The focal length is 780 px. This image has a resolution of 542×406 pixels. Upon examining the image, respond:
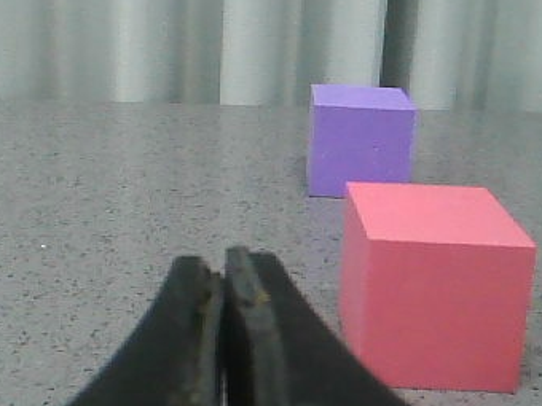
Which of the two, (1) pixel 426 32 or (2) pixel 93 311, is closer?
(2) pixel 93 311

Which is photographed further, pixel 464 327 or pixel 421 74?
pixel 421 74

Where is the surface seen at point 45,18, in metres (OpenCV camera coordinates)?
(-0.206, -0.169, 0.693)

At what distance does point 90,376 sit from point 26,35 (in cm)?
47.0

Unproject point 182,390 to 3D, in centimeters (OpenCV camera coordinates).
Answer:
(-0.8, 1.8, 7.6)

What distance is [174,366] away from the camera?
0.081m

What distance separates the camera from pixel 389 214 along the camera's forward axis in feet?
1.014

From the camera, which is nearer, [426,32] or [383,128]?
[383,128]

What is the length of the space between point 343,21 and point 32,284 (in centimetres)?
43.3

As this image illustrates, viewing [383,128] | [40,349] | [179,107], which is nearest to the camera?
[40,349]

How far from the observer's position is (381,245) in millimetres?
287

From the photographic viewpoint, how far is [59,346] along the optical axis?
0.320 metres

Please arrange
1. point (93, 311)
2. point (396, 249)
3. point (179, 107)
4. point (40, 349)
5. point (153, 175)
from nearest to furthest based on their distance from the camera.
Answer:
point (396, 249), point (40, 349), point (93, 311), point (153, 175), point (179, 107)

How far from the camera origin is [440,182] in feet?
1.761

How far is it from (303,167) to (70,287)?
226 millimetres

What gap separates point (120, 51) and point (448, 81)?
0.306 meters

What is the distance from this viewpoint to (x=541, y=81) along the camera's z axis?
749 mm

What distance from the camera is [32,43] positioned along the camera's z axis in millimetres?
695

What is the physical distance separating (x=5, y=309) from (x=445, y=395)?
0.615 ft

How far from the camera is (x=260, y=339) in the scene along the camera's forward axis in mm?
88

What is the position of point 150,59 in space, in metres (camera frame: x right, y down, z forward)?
(-0.109, -0.130, 0.695)

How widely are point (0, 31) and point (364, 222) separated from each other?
492 mm

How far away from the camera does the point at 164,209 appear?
0.465m
